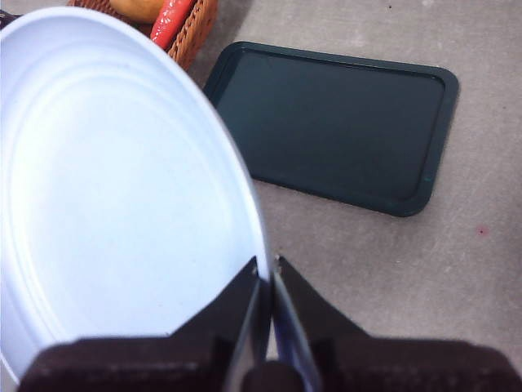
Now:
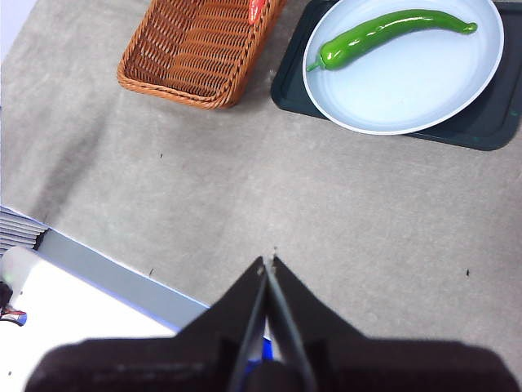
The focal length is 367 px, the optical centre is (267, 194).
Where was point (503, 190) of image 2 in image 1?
[418, 261]
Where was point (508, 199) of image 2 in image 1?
[423, 271]
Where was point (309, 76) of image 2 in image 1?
hidden
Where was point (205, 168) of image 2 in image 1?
hidden
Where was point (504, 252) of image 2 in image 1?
[421, 332]
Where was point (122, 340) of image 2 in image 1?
on the gripper
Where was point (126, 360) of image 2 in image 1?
on the gripper
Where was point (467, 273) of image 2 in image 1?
hidden
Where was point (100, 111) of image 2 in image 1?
out of view
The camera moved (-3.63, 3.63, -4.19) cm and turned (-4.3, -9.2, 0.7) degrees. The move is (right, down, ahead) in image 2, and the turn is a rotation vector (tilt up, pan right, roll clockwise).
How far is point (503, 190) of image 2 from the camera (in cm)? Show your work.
In image 1: (418, 261)
Lens distortion: small
Corrected for the turn = (418, 261) rotated by (4.3, 9.2, -0.7) degrees = (491, 235)
Shift in y = 235 - 190 = 45 px
Pixels from centre = 235 - 194 = 41 px
Depth = (focal length · move down - pixels from centre · move ahead) / shift = (367 · 3.63 - 41 · (-4.19)) / 45 = (1332.21 - (-171.79)) / 45 = 1504 / 45 = 33.4 cm
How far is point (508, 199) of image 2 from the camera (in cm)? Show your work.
In image 1: (423, 271)
Lens distortion: small
Corrected for the turn = (423, 271) rotated by (4.3, 9.2, -0.7) degrees = (497, 246)
Shift in y = 246 - 199 = 47 px
Pixels from centre = 246 - 194 = 52 px
Depth = (focal length · move down - pixels from centre · move ahead) / shift = (367 · 3.63 - 52 · (-4.19)) / 47 = (1332.21 - (-217.88)) / 47 = 1550.09 / 47 = 33.0 cm
